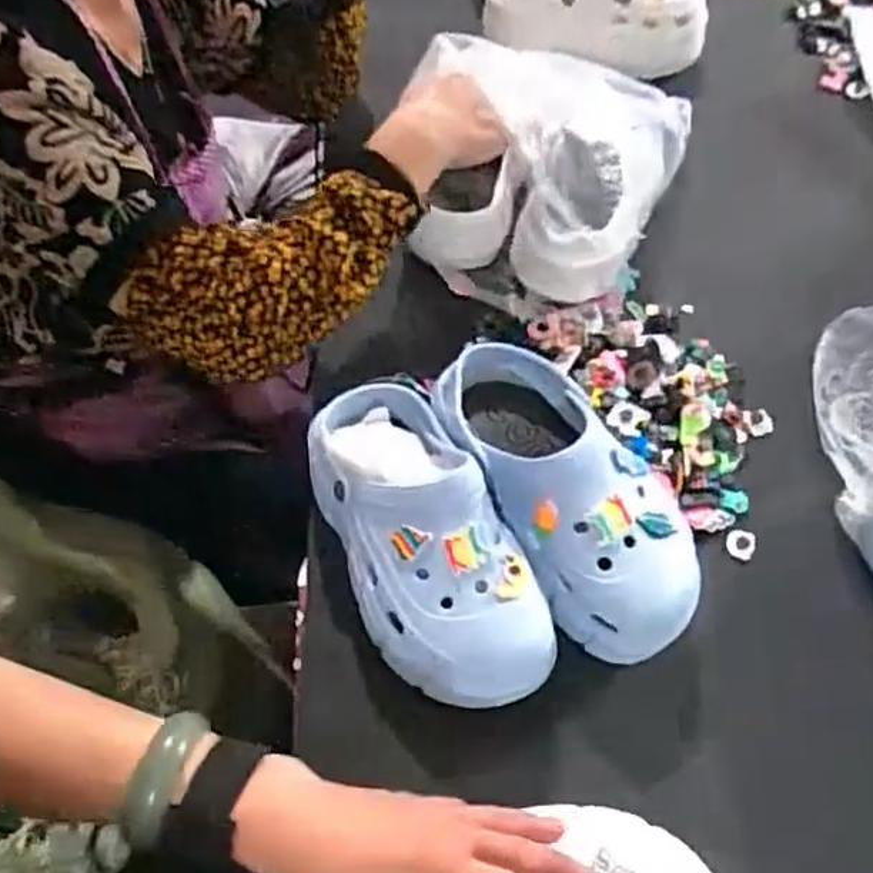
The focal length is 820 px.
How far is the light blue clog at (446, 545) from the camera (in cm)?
56.9
